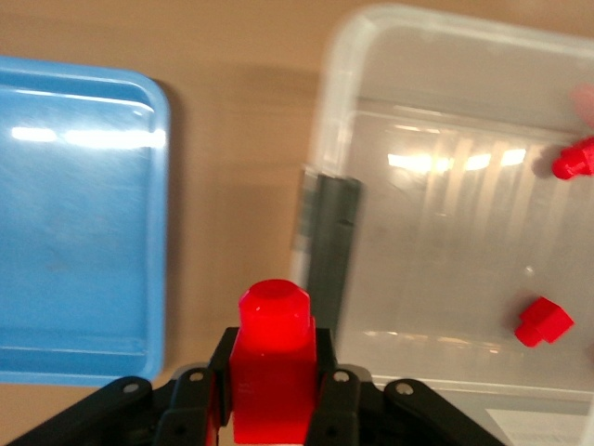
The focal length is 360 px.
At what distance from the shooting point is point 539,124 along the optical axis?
0.377 m

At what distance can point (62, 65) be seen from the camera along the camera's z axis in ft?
1.064

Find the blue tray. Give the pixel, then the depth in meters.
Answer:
[73, 233], 0.384 meters

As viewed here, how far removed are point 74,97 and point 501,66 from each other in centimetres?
38.2

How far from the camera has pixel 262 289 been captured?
0.137 metres

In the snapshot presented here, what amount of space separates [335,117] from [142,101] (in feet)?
0.763

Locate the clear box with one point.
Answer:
(445, 38)

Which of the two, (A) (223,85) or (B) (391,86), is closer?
(B) (391,86)

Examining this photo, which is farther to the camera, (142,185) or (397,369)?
(397,369)

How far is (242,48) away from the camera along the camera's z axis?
1.179ft

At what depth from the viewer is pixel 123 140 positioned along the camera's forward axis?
369mm

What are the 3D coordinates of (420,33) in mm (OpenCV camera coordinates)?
(73, -117, 216)

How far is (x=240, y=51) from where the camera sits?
0.360m

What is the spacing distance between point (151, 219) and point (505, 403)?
470 mm

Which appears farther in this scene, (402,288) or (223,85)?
(402,288)

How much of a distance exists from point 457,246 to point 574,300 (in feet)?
0.561

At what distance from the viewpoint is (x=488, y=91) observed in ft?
0.990

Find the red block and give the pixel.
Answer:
(274, 372)

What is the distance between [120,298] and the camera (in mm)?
401

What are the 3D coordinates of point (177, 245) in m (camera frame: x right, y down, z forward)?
(-0.134, 0.021, 0.395)
